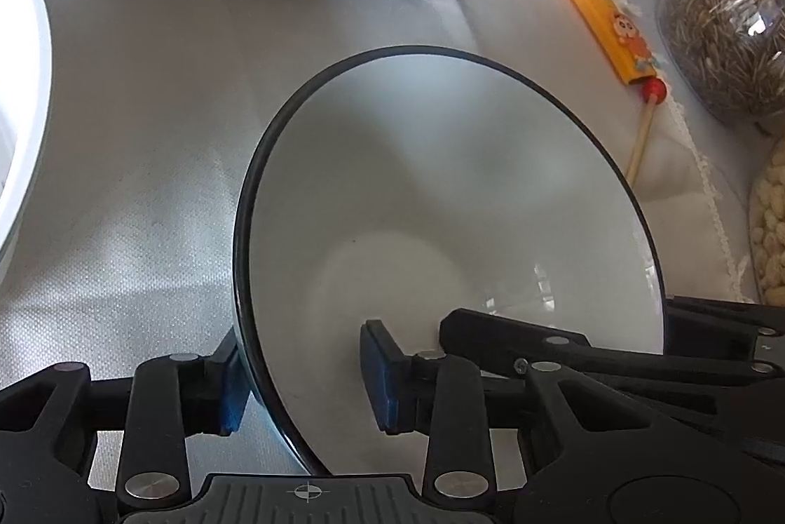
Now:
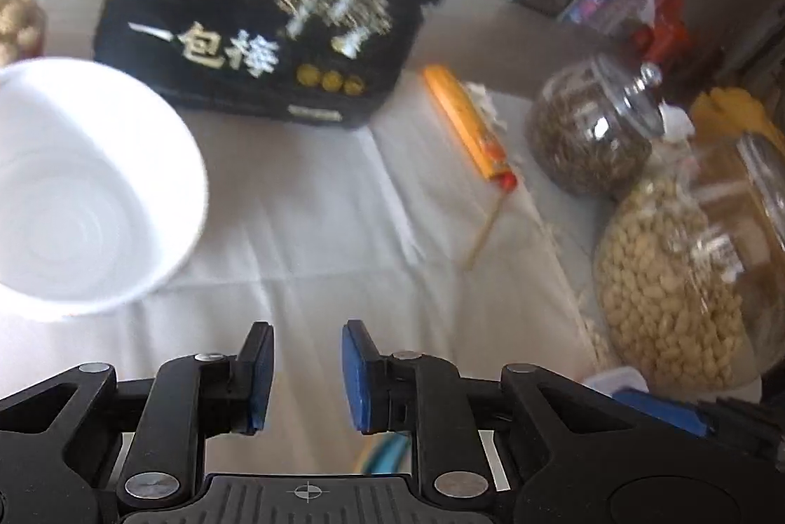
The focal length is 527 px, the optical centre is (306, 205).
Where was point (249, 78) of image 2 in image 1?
out of view
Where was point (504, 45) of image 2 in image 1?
out of view
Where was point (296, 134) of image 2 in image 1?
[329, 1]
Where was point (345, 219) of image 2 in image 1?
hidden
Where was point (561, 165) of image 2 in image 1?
[715, 73]
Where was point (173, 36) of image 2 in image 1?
out of view
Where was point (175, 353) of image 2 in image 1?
hidden
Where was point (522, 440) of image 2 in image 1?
on the gripper
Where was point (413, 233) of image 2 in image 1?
hidden
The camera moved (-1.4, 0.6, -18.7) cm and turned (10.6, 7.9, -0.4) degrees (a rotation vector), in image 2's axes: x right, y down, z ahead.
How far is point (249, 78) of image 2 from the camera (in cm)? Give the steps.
In image 1: out of view, so can't triangulate
Depth: about 39.2 cm
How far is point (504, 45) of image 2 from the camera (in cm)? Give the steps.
In image 1: out of view, so can't triangulate
Depth: about 186.7 cm
